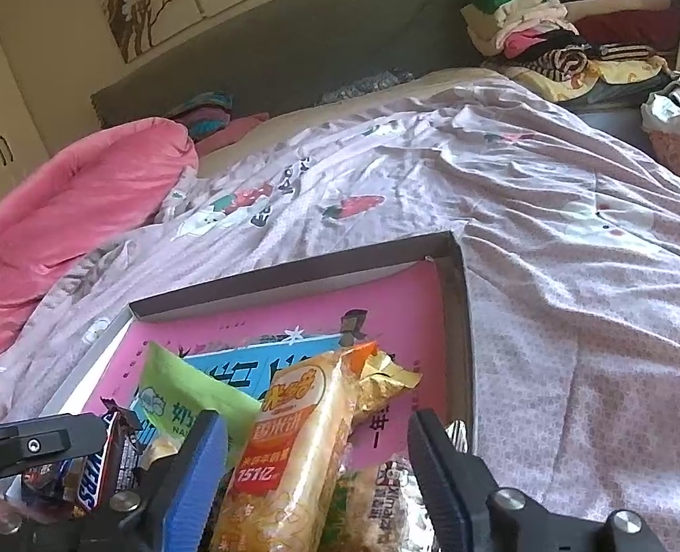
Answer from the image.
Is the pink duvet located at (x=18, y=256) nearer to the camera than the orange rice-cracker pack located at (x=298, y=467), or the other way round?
That's the orange rice-cracker pack.

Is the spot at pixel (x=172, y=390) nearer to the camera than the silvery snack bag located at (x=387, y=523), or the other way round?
That's the silvery snack bag located at (x=387, y=523).

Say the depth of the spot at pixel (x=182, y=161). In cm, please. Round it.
About 101 centimeters.

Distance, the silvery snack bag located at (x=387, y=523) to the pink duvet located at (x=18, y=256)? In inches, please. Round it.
About 32 inches, straight-line.

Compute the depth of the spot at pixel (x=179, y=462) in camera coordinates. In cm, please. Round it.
Around 9 centimeters.

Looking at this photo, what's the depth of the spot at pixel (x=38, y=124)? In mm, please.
The depth is 2313 millimeters.

